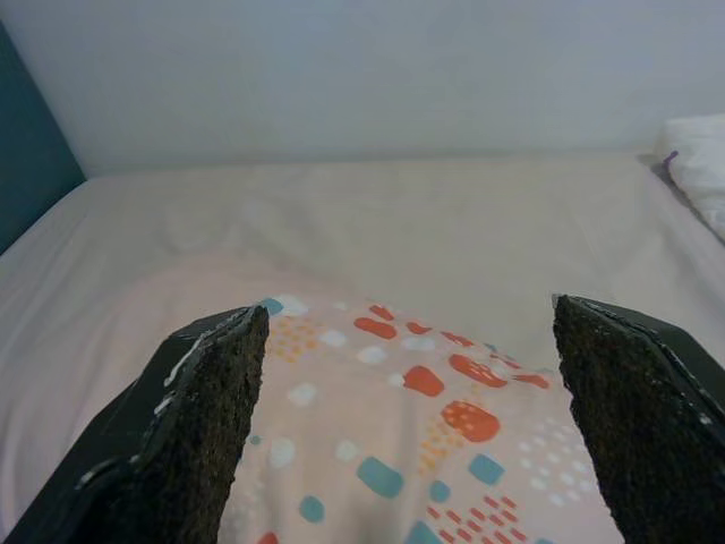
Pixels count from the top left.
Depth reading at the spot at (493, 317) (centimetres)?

57.7 cm.

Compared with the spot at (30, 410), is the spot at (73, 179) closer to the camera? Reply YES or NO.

NO.

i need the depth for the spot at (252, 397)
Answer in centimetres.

10.0 cm.

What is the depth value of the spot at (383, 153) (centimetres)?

91.0 cm.

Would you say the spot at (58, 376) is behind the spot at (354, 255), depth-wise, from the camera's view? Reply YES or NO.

NO.

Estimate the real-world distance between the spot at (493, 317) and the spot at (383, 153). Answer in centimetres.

45.9 cm.

